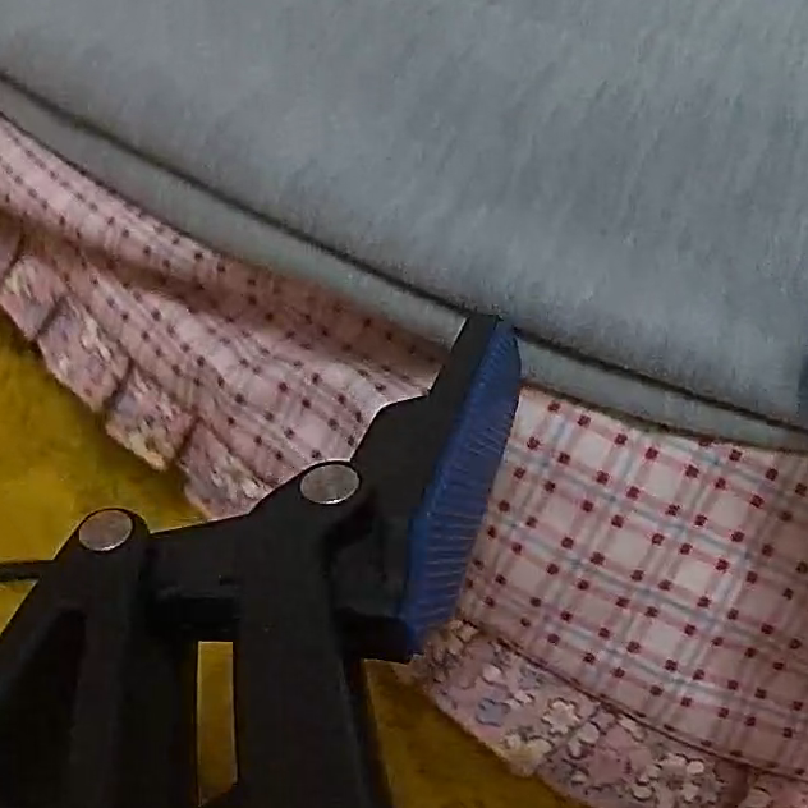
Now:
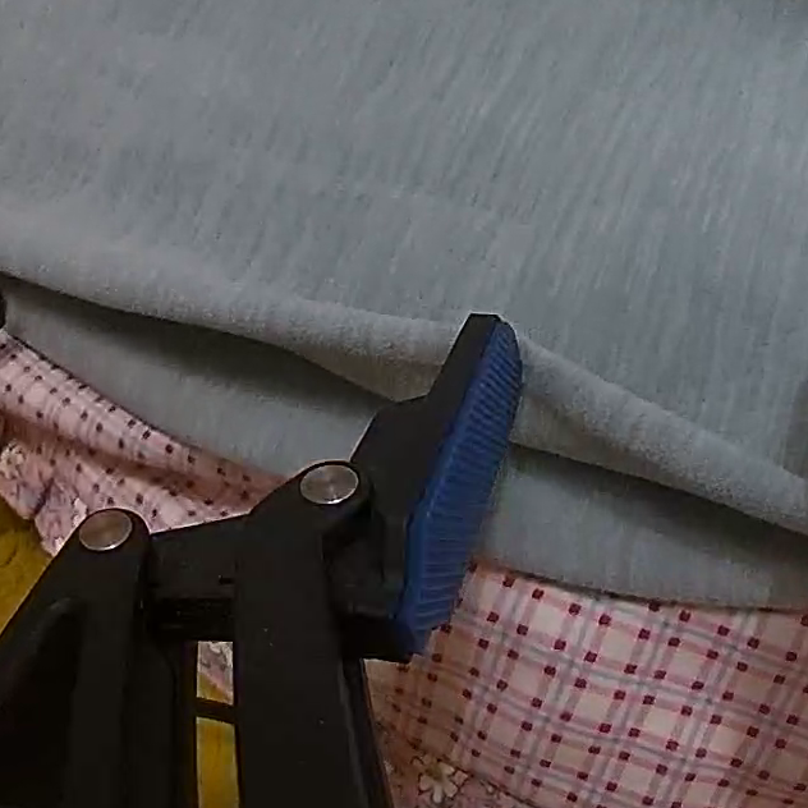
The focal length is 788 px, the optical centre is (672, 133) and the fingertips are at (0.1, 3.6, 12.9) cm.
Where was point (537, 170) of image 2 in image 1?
out of view
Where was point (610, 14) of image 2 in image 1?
out of view
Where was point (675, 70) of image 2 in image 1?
out of view
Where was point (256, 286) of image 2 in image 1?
[321, 83]
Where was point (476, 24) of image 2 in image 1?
out of view
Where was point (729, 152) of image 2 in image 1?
out of view
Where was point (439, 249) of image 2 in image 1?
[515, 61]
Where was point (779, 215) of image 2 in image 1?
out of view
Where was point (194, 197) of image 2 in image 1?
[261, 6]
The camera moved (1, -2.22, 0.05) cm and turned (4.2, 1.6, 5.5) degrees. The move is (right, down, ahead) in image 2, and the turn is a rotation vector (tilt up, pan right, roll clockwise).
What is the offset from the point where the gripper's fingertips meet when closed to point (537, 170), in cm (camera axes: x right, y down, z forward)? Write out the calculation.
Same point in image 1: out of view, so can't triangulate
Depth ≈ 14.8 cm
Right of the camera = (x − centre x) × depth ÷ focal length = (537 − 672) × 14.8 ÷ 788 = -2.5 cm
Down from the camera = (y − centre y) × depth ÷ focal length = (170 − 133) × 14.8 ÷ 788 = 0.7 cm
From the fingertips = (right, down, depth) − fingertips = (-2.5, 0.7, 14.8) − (0.1, 3.6, 12.9) = (-2.6, -2.9, 1.9) cm
Is that point where the fingertips would close? no
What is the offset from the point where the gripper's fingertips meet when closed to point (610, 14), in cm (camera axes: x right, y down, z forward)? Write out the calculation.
Same point in image 1: out of view, so can't triangulate
Depth ≈ 16.9 cm
Right of the camera = (x − centre x) × depth ÷ focal length = (610 − 672) × 16.9 ÷ 788 = -1.3 cm
Down from the camera = (y − centre y) × depth ÷ focal length = (14 − 133) × 16.9 ÷ 788 = -2.6 cm
From the fingertips = (right, down, depth) − fingertips = (-1.3, -2.6, 16.9) − (0.1, 3.6, 12.9) = (-1.4, -6.2, 4.0) cm
Is that point where the fingertips would close? no
